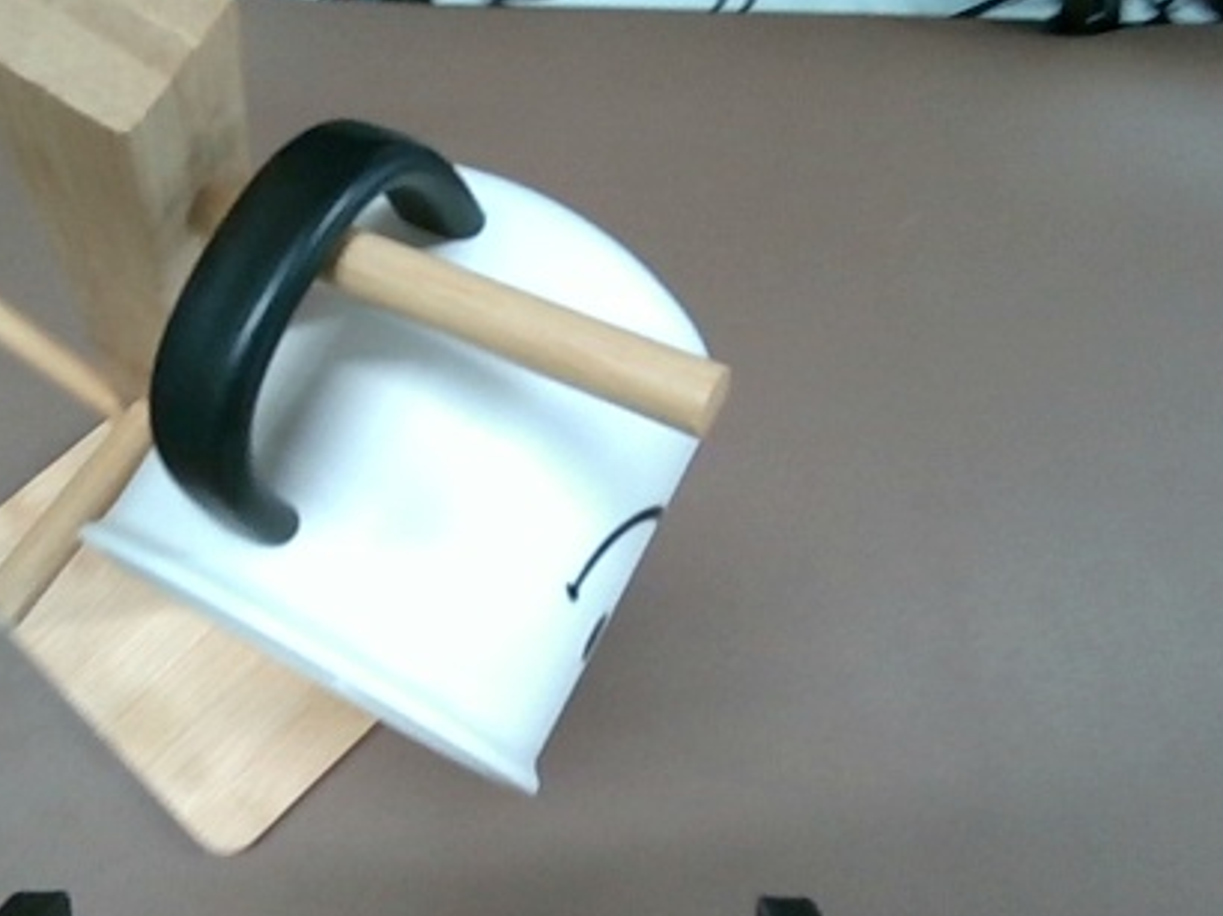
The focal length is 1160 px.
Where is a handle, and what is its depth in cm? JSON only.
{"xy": [255, 317], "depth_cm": 14.6}
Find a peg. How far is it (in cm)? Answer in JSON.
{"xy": [508, 329], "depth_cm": 14.9}
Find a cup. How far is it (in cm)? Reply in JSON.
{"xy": [419, 526], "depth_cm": 17.9}
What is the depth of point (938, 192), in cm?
55.2
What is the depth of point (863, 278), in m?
0.535
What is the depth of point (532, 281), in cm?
18.7
